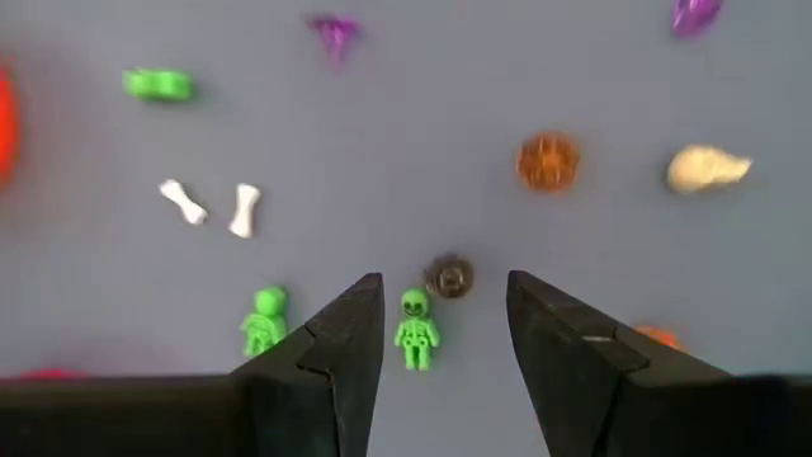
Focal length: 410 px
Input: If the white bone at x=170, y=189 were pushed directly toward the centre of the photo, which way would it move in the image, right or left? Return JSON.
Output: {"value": "right"}
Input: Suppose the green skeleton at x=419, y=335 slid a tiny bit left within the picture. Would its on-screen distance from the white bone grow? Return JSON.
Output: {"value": "no"}
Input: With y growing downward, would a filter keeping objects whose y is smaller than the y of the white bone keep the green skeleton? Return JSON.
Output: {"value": "no"}
